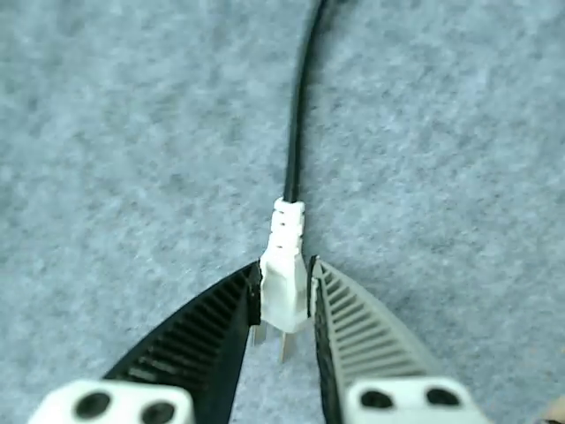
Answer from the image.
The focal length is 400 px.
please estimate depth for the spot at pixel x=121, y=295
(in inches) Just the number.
5
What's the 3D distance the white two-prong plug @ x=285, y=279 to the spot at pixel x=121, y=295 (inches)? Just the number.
2
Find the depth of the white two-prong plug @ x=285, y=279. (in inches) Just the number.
5
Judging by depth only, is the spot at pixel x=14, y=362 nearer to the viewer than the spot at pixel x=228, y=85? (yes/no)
No.
